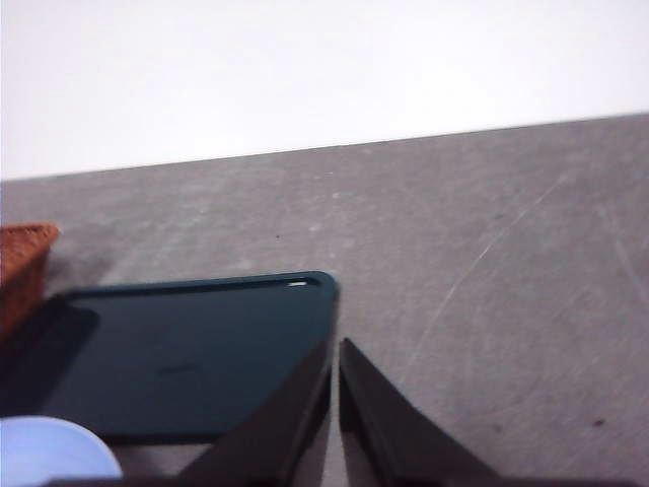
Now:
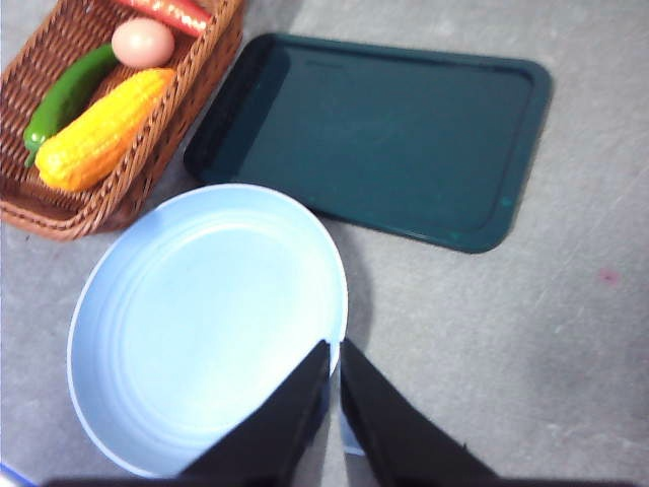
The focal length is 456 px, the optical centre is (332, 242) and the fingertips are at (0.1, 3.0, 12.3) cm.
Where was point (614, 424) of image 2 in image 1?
out of view
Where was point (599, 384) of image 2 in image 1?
out of view
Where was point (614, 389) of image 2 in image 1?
out of view
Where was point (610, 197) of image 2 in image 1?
[407, 356]
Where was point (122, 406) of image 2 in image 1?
out of view
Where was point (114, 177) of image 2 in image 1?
out of view
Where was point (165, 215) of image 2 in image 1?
out of view
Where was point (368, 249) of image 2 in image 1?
[168, 466]
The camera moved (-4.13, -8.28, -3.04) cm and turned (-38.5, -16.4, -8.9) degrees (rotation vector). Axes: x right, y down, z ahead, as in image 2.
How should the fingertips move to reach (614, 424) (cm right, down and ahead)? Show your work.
Same point in image 1: out of view, so can't triangulate
Estimated depth ≈ 24.7 cm
Right of the camera = (x - centre x) × depth / focal length = (614 - 332) × 24.7 / 456 = 15.3 cm
Down from the camera = (y - centre y) × depth / focal length = (424 - 242) × 24.7 / 456 = 9.9 cm
From the fingertips = (right, down, depth) - fingertips = (15.3, 9.9, 24.7) - (0.1, 3.0, 12.3) = (15.2, 6.9, 12.4) cm
Would the fingertips close on that exact spot? no
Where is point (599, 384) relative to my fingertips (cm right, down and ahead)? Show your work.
Same point in image 1: out of view, so can't triangulate
Estimated depth ≈ 25.7 cm
Right of the camera ≈ 14.9 cm
Down from the camera ≈ 7.9 cm
From the fingertips = (right, down, depth) - fingertips = (14.9, 7.9, 25.7) - (0.1, 3.0, 12.3) = (14.8, 4.9, 13.4) cm
Would the fingertips close on that exact spot? no
